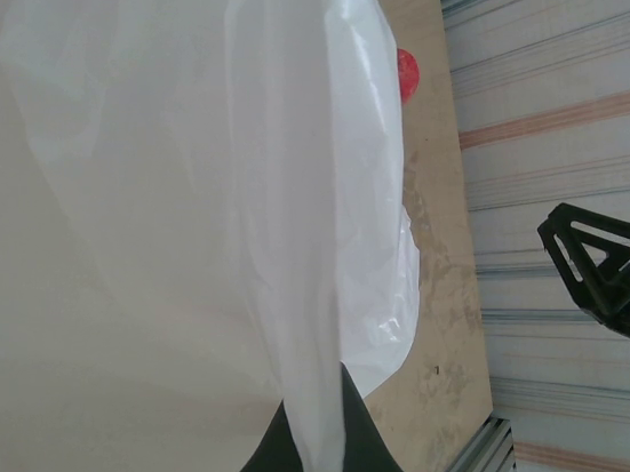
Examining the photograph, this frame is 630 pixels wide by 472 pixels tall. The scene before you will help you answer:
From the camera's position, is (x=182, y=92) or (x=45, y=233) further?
(x=182, y=92)

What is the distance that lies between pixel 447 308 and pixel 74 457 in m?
0.474

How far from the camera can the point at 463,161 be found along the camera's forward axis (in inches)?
29.41

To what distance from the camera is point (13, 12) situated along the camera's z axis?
0.705ft

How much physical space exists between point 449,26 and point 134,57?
631 millimetres

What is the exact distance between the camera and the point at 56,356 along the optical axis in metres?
0.222

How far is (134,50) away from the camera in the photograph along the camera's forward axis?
0.848 ft

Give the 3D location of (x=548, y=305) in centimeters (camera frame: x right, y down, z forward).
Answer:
(36.1, 10.8, 68.7)

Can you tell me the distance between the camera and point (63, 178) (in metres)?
0.227

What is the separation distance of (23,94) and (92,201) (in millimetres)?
60

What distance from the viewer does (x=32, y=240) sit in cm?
21.6

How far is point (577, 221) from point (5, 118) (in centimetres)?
36.2

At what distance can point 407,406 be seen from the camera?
19.34 inches

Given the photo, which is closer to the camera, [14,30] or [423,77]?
[14,30]

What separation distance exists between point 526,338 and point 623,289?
44.3cm

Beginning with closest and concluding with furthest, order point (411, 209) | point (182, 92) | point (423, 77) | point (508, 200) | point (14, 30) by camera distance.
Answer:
1. point (14, 30)
2. point (182, 92)
3. point (411, 209)
4. point (423, 77)
5. point (508, 200)

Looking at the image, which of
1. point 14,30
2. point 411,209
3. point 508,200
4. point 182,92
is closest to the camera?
point 14,30

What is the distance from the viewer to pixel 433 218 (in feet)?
1.925

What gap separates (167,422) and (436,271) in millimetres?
403

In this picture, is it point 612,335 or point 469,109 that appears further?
point 469,109

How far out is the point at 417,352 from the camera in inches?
20.46

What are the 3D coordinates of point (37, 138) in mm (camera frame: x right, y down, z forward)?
(-138, -48, 219)

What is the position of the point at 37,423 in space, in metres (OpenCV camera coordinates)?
(-0.134, 0.091, 0.214)
